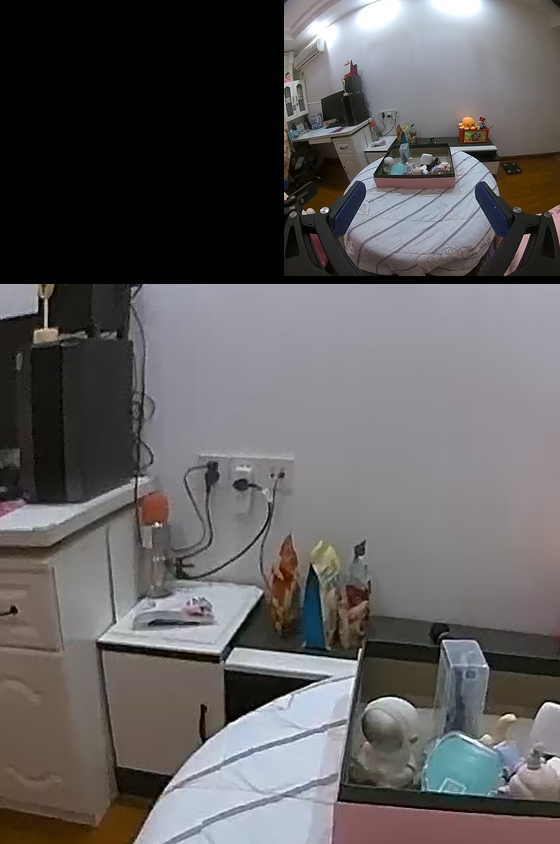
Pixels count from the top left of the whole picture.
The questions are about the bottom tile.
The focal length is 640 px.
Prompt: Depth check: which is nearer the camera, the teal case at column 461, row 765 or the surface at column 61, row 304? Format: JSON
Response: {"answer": "teal case at column 461, row 765"}

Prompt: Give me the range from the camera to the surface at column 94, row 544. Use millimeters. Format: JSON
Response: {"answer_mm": 1359}

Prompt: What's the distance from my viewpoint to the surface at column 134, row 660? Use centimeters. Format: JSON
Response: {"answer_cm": 137.7}

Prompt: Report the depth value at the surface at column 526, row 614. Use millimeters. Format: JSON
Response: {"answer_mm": 1543}

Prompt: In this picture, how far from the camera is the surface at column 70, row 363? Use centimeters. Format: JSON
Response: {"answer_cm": 128.1}

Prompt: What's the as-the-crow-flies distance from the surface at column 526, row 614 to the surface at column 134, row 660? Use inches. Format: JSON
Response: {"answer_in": 38.2}

